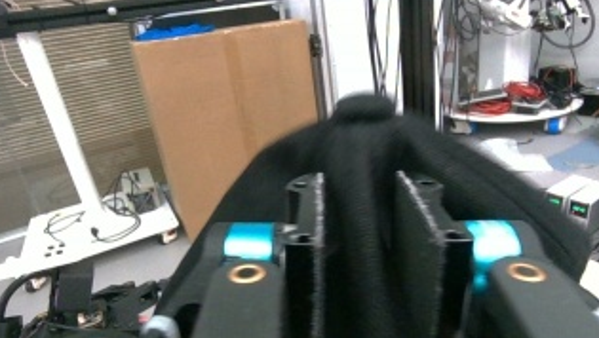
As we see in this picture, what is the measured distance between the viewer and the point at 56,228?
2.23 meters

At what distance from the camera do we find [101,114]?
245.9 cm

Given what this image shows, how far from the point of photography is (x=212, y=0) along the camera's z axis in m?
1.09

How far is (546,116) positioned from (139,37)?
236.5 cm

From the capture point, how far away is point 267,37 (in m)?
1.76

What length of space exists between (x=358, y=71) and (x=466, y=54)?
1.37m

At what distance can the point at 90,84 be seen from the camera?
239.0 cm

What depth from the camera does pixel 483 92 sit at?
2.85m

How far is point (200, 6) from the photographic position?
108.8cm

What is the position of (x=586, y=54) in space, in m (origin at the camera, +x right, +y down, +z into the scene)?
(2.016, -0.809, 2.840)

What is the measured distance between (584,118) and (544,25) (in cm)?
73.1

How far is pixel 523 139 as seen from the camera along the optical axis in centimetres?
255.9

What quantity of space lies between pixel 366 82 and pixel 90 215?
5.112ft

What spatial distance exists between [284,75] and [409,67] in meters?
0.65

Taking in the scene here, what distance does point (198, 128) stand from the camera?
179.4 centimetres

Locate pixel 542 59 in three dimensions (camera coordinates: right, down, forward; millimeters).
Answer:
(1857, -834, 3102)

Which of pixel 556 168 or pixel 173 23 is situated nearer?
pixel 173 23

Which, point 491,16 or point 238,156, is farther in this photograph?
point 491,16

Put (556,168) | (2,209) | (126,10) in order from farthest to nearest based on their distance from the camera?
(2,209)
(556,168)
(126,10)

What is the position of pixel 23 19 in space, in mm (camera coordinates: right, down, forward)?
(-580, -313, 909)

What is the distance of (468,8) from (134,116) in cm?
219.8

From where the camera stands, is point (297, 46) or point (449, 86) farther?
point (449, 86)

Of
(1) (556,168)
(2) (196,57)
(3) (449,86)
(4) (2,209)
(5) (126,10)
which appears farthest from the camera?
(3) (449,86)
